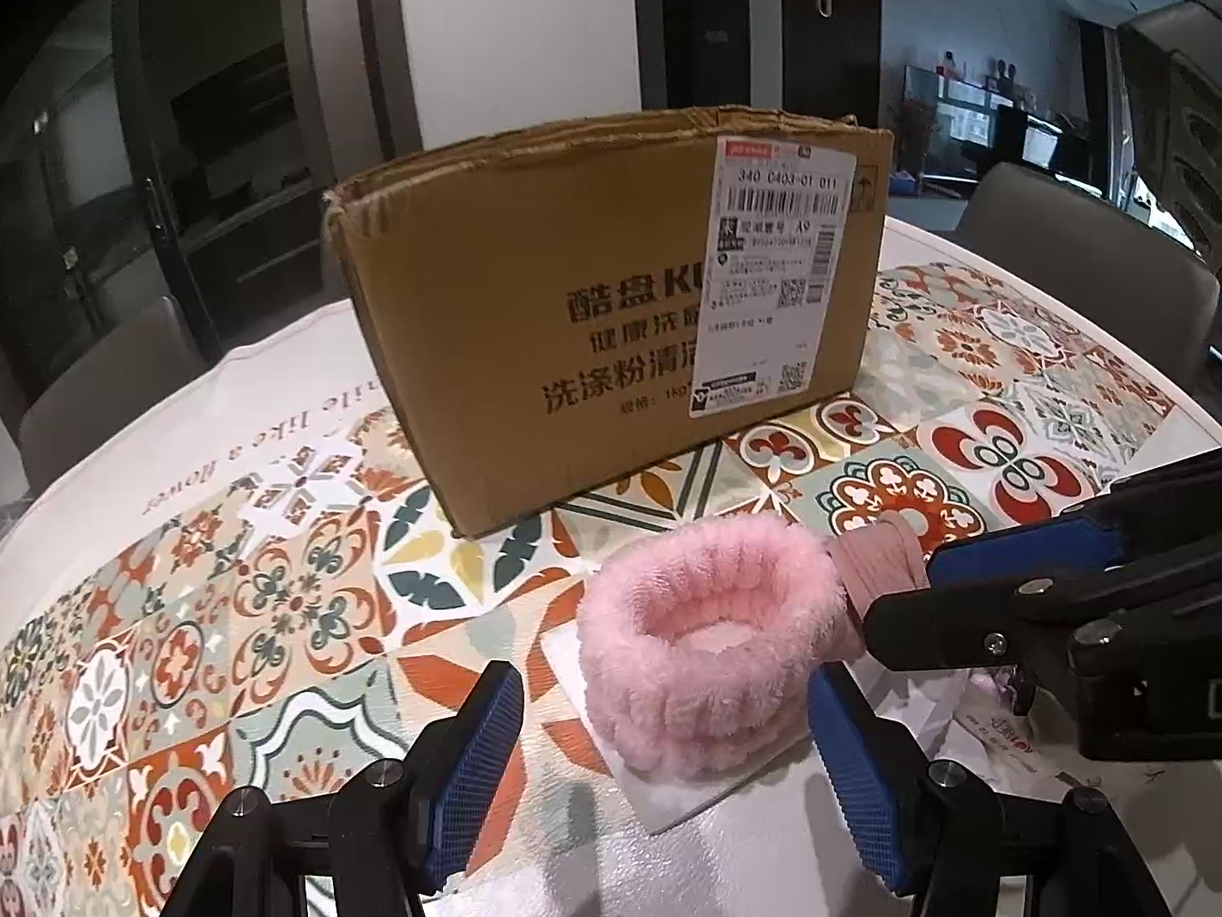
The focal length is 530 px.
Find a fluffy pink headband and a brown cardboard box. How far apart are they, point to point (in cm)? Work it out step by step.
Fluffy pink headband: at (706, 627), depth ≈ 15.7 cm
Brown cardboard box: at (468, 247), depth ≈ 13.7 cm
Difference across the image ≈ 13.7 cm
Depth difference = 15.7 - 13.7 = 2.0 cm
Straight-line distance = sqrt(difference across the image^2 + depth difference^2) = sqrt(13.7^2 + 2.0^2) = 13.8 cm
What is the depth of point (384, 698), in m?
0.175
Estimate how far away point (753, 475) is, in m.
0.245
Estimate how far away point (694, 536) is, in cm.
15.3
